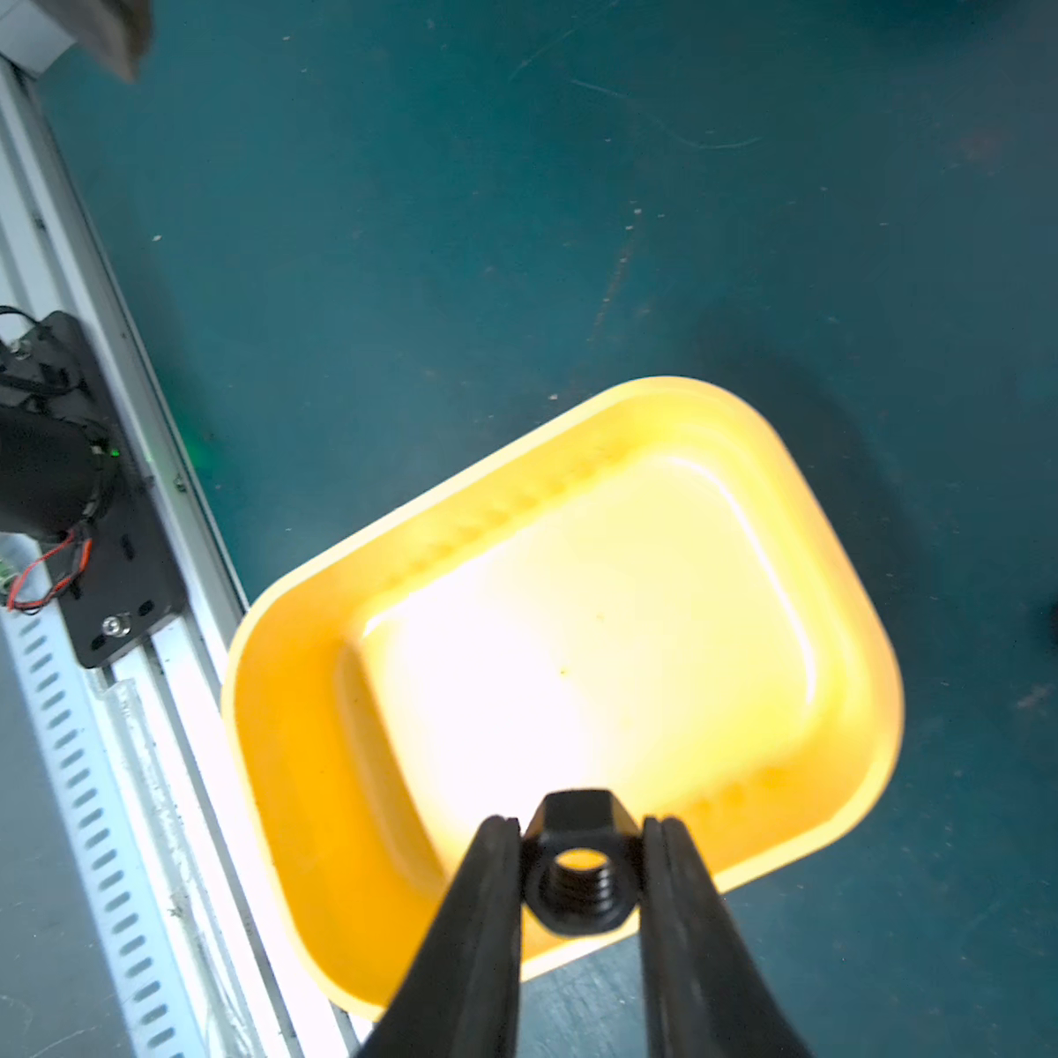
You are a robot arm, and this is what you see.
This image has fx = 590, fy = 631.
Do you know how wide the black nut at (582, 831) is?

Probably around 16mm.

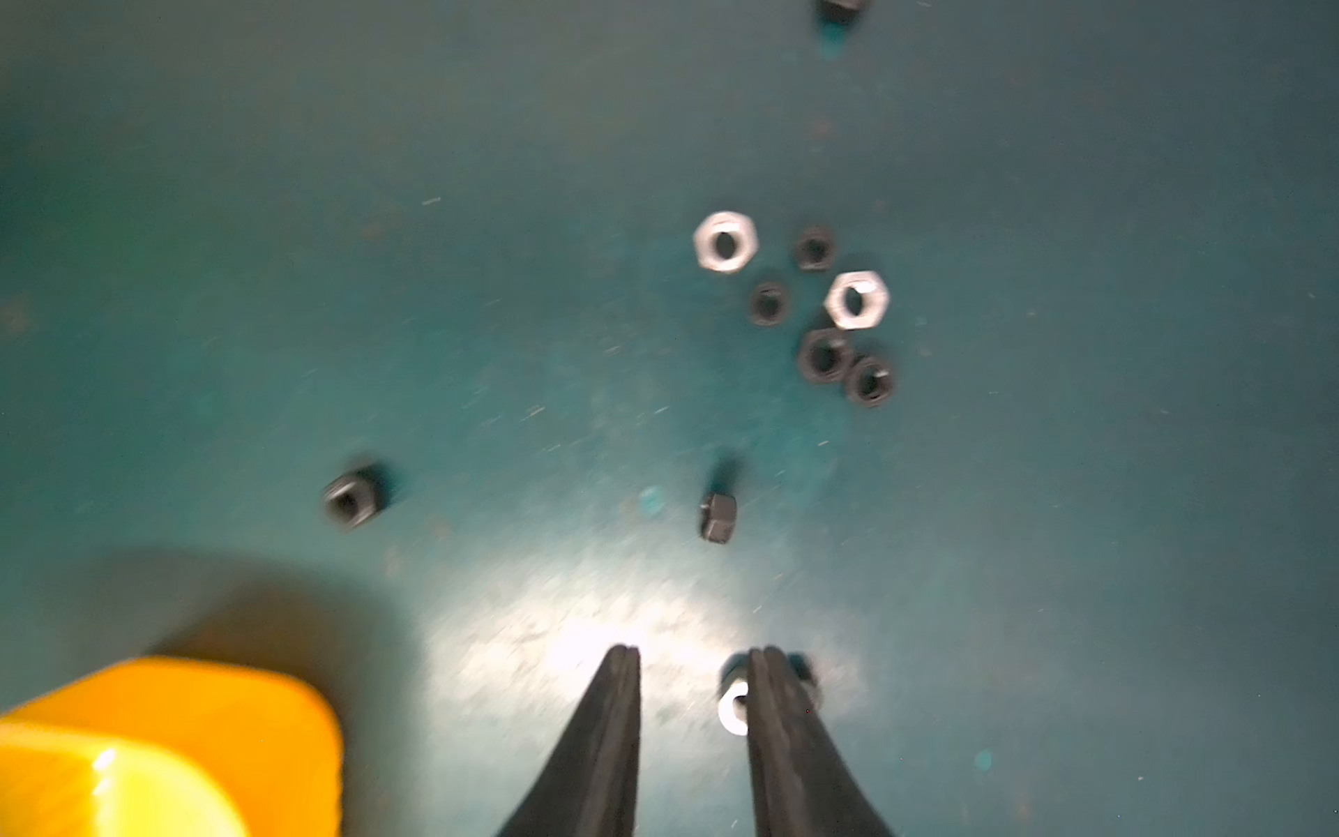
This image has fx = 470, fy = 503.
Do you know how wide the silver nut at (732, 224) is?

Probably around 30mm.

